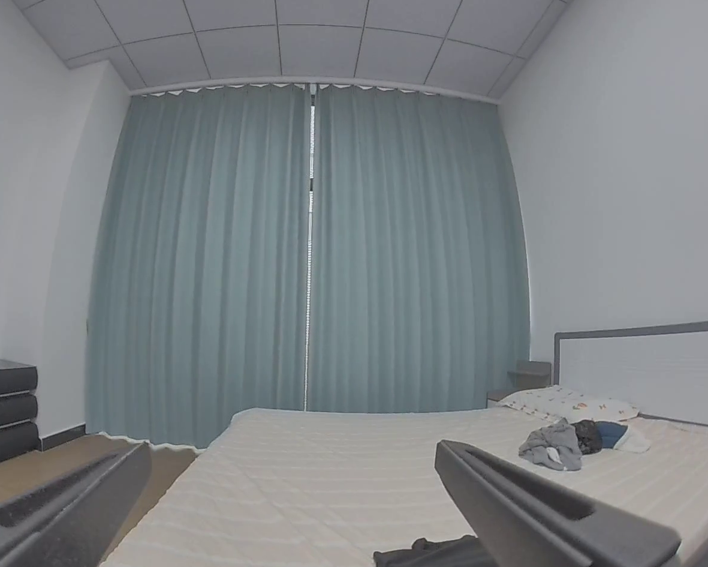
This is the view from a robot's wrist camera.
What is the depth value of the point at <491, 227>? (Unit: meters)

2.379

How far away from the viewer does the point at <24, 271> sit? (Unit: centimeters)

130.7

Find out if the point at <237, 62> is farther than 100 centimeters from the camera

Yep

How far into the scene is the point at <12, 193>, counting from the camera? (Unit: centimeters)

129.6

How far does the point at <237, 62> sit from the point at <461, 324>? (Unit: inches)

103.7

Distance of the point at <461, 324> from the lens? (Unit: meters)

2.204

